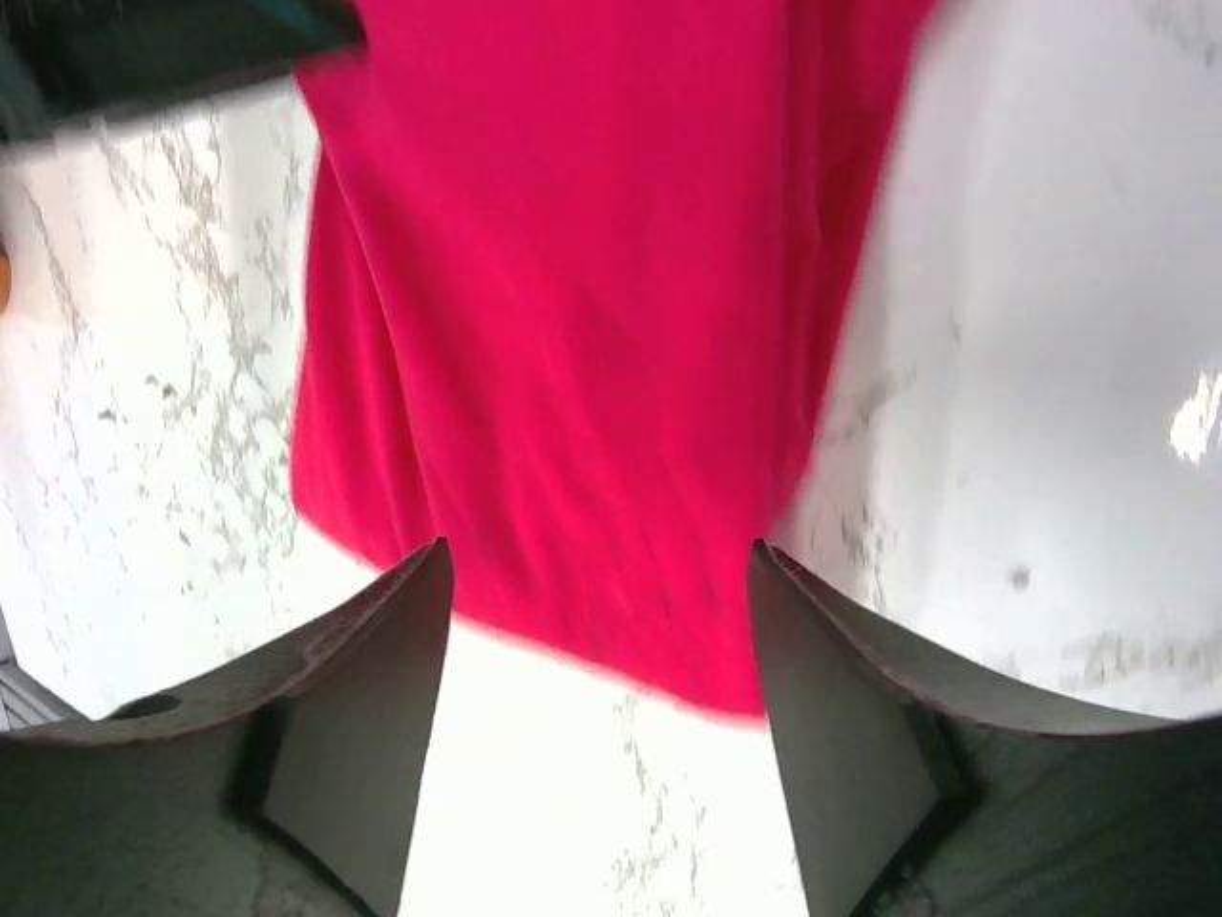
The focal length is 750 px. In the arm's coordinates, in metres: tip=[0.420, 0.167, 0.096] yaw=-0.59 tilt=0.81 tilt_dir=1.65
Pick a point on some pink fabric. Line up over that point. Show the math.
Pink fabric: at (592, 211)
Spot straight below the gripper: (731, 482)
Offset right in the image ≈ -0.036 m
Offset up in the image ≈ 0.071 m
Image right, in the arm's axes = (cos(yaw), sin(yaw)) = (cos(-0.59), sin(-0.59)) = (0.831, -0.556)
Image up, in the arm's axes = (-sin(yaw), cos(yaw)) = (0.556, 0.831)
Move = offset right × image right + offset up × image up = -0.036 × (0.831, -0.556) + 0.071 × (0.556, 0.831) = (0.010, 0.079) m
Target = tip + move = (0.420, 0.167) + (0.010, 0.079) = (0.430, 0.246) m
Length of the move = √(0.010² + 0.079²) = 0.080 m
Lined up before the move (within 0.02 m)? 0.080 ≥ 0.02, so no
